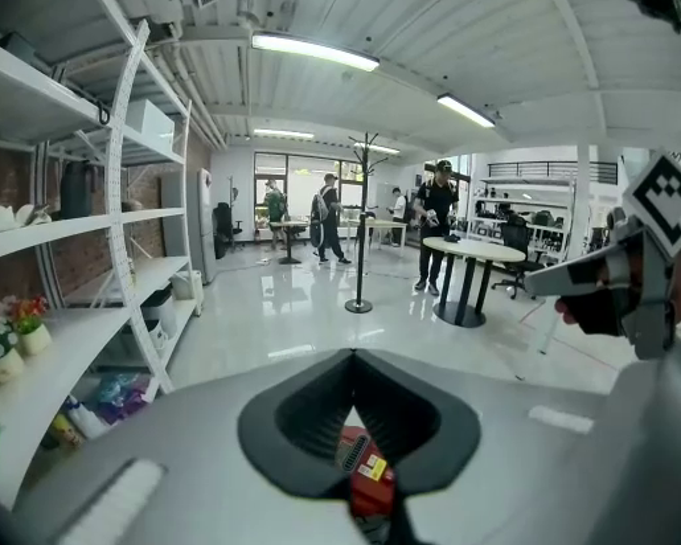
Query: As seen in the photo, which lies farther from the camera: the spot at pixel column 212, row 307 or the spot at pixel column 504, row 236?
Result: spot at pixel column 504, row 236
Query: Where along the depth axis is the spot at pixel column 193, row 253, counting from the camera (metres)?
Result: 2.15
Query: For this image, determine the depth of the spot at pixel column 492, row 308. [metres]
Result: 1.89
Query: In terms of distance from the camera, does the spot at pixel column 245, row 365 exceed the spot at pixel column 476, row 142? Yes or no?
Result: No
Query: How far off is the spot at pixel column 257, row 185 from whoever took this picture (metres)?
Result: 4.63
